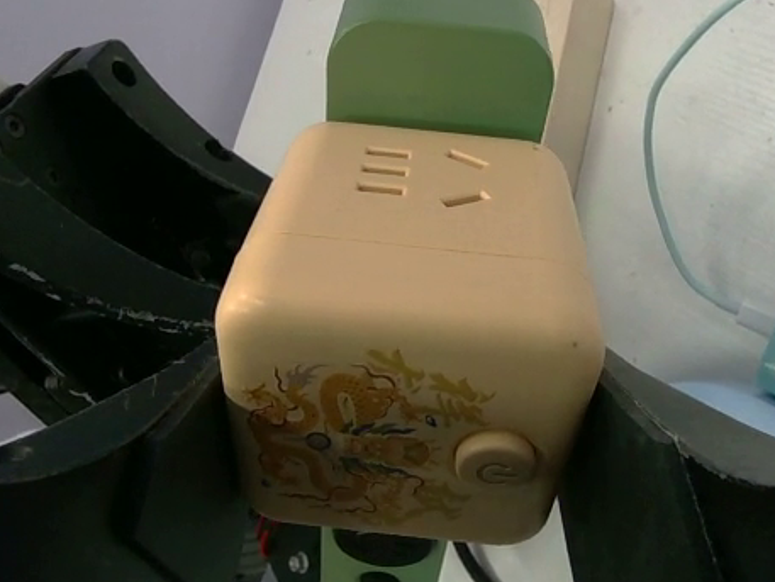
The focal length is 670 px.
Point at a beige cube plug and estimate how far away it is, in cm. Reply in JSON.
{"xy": [409, 338], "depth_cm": 9.2}
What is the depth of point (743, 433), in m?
0.08
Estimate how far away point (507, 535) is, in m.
0.12
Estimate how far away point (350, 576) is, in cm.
23.0
